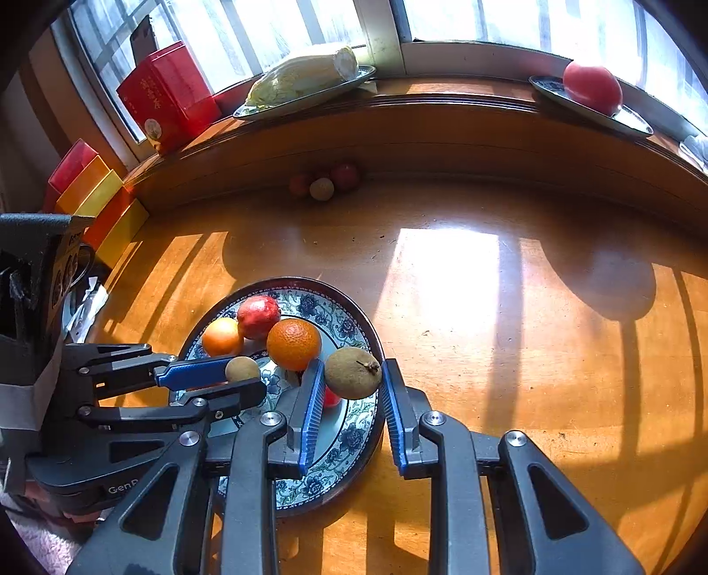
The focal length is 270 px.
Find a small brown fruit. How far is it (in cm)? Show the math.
Pixel: (352, 372)
Edges: (328, 357), (375, 389)
Span in pixels = sqrt((375 - 328)^2 + (389 - 357)^2) = 57 px
Actual span: about 2.4 cm
Distance from the camera = focal length * actual span / span in pixels = 270 * 2.4 / 57 = 11.4 cm
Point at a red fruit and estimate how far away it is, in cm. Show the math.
Pixel: (259, 312)
Edges: (258, 295), (258, 339)
Span in pixels = 339 - 295 = 44 px
Actual span: about 3.1 cm
Distance from the camera = focal length * actual span / span in pixels = 270 * 3.1 / 44 = 19.0 cm
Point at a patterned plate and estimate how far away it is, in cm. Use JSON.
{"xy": [352, 426], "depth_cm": 15.0}
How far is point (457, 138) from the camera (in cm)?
22.3
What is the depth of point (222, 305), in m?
0.215
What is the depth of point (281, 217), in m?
0.294
